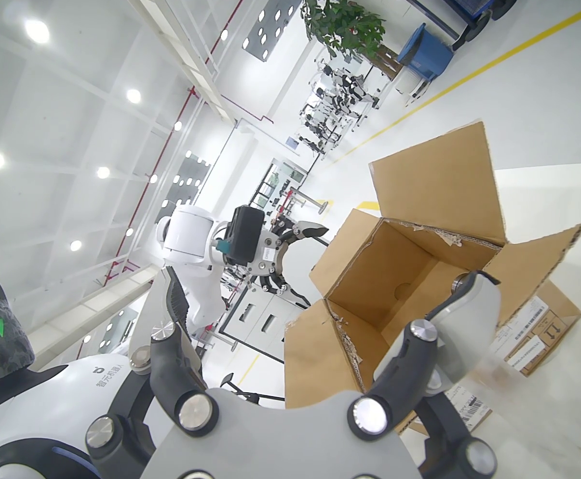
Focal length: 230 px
Question: From this vantage point, how far off is the spot at pixel (293, 94)? Report lengths in feet. Round it.
Answer: 15 feet

Question: Where in the image can you see any box?
Answer: (400, 274)

